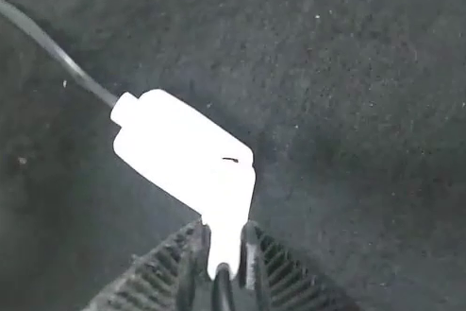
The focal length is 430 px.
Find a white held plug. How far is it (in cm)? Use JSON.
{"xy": [227, 222], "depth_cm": 13.5}
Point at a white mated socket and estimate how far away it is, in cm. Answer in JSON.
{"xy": [180, 146], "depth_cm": 16.0}
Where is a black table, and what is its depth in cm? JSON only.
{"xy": [407, 100], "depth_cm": 17.0}
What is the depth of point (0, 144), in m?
0.184
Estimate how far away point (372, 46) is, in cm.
16.5
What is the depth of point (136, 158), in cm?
16.8
